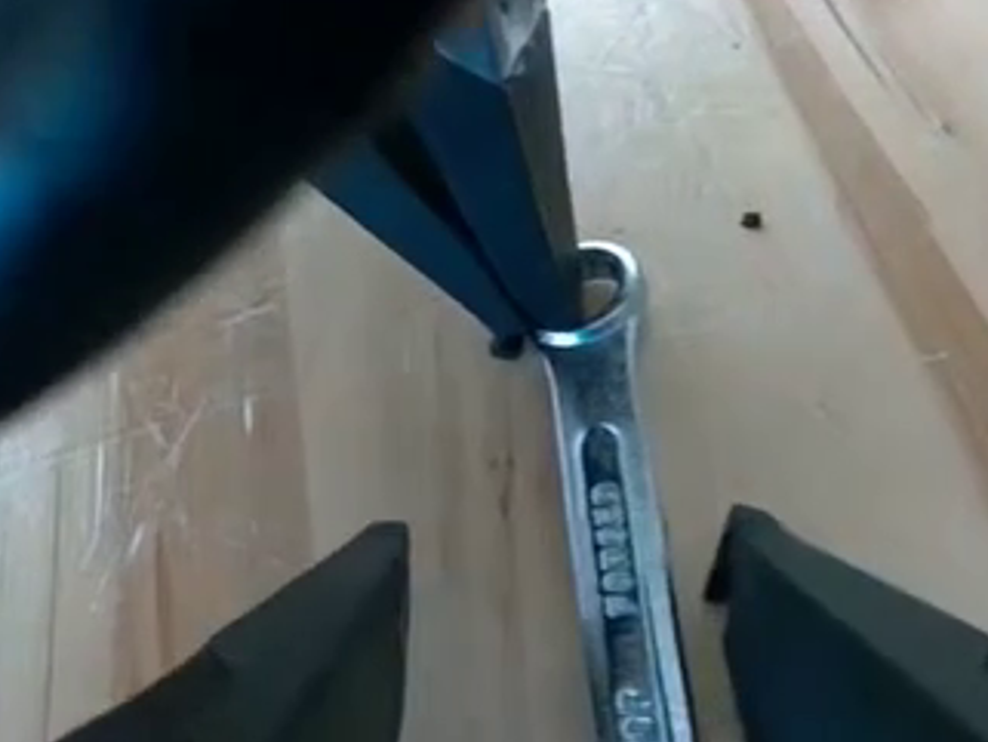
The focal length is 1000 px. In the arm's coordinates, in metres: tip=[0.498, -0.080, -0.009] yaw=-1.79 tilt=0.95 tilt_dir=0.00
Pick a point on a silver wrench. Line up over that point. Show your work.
Silver wrench: pixel (623, 638)
Where the gripper would land: (582, 566)
Gap right in the picture ≈ 0.006 m
Gap up in the picture ≈ -0.011 m
Picture right, in the arm's axes = (cos(yaw), sin(yaw)) = (cos(-1.79), sin(-1.79)) = (-0.217, -0.976)
Picture up, in the arm's axes = (-sin(yaw), cos(yaw)) = (0.976, -0.217)
Move = gap right * picture right + gap up * picture up = 0.006 * (-0.217, -0.976) + (-0.011) * (0.976, -0.217) = (-0.012, -0.003) m
Goal = tip + move = (0.498, -0.080) + (-0.012, -0.003) = (0.486, -0.083) m
Length of the move = sqrt((-0.012)^2 + (-0.003)^2) = 0.012 m
Lined up before moving (within 0.02 m)? 0.012 < 0.02, so yes
